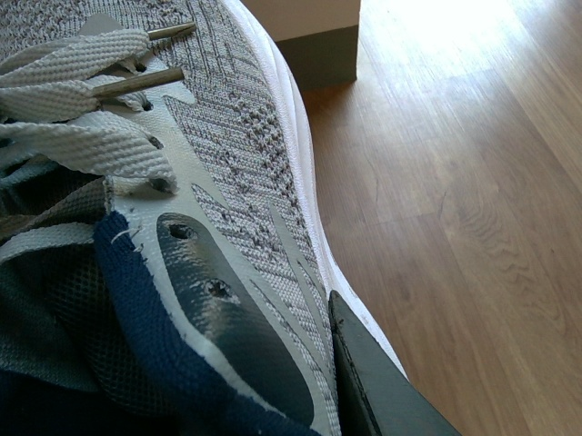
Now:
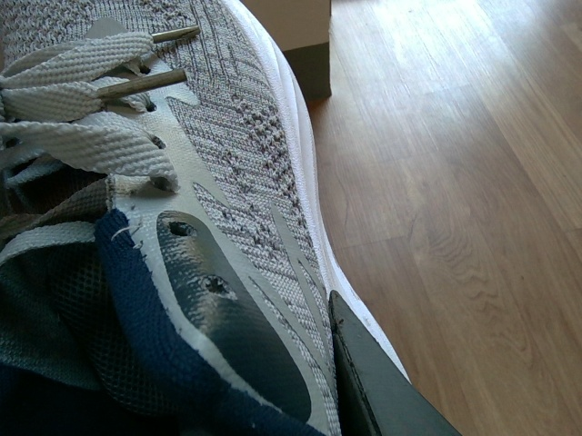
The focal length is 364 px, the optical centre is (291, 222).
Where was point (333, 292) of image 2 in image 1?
on the gripper
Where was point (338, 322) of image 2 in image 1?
on the gripper
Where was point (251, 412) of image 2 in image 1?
on the gripper
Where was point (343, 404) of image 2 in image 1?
on the gripper
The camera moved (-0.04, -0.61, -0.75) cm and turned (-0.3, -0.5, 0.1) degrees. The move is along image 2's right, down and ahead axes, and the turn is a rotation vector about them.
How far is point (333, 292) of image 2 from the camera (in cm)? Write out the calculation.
Same point in image 1: it moves with the camera, so can't triangulate
Depth ≈ 9.5 cm
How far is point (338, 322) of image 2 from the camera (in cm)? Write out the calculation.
Same point in image 1: it moves with the camera, so can't triangulate
Depth ≈ 8.1 cm
